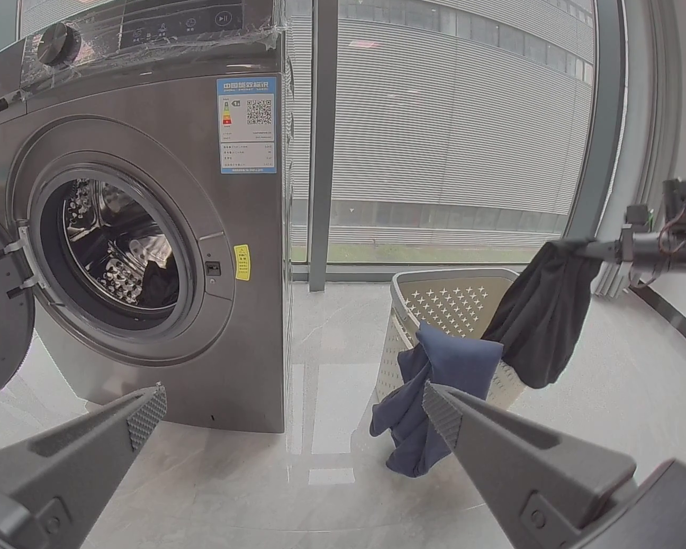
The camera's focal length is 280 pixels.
far object the washer at (131,162) vs the spot at (135,330): The spot at (135,330)
straight-line distance the spot at (229,422) to the washer at (131,162): 22.3 inches
the spot at (317,288) vs the spot at (420,461) farther: The spot at (317,288)
direct distance the spot at (135,330)–the spot at (317,288): 31.4 inches
the spot at (232,117) camera range: 10.1 inches
range to the spot at (367,289): 47.6 inches
farther from lens, the spot at (215,34) or the spot at (229,422): The spot at (229,422)
